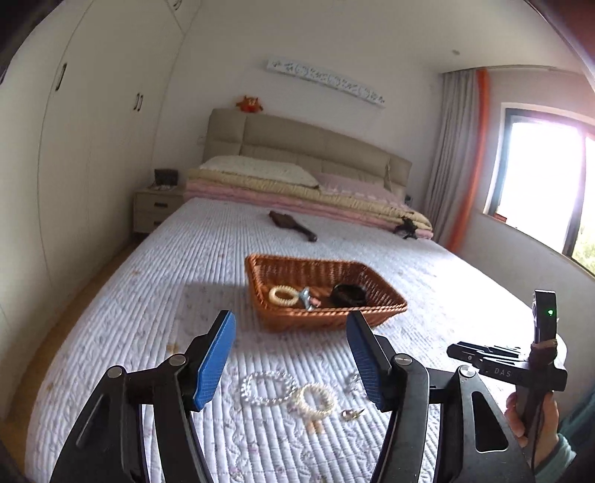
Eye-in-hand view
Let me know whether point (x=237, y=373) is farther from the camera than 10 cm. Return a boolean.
true
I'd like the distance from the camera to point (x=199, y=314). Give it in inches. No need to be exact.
13 in
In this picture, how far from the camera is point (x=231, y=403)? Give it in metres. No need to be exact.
0.21 m
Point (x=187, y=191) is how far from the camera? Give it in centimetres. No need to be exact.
111 cm
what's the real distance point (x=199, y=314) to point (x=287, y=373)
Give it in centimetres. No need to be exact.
17 cm
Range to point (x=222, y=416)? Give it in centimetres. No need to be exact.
19 cm
